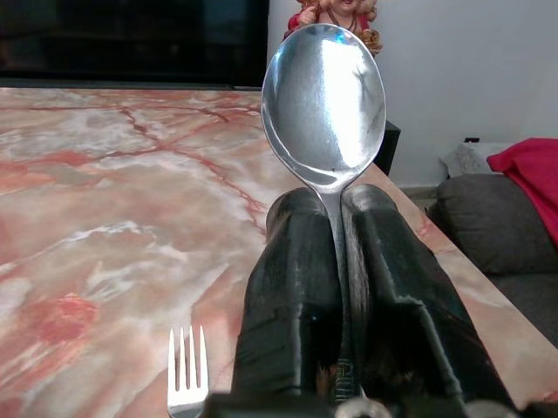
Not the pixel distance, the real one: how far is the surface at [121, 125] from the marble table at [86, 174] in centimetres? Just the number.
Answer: 17.7
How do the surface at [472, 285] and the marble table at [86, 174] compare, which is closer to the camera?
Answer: surface at [472, 285]
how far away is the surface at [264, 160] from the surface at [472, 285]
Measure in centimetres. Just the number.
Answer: 29.6
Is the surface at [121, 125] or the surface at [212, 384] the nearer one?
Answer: surface at [212, 384]
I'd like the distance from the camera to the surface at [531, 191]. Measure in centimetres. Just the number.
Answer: 86.5
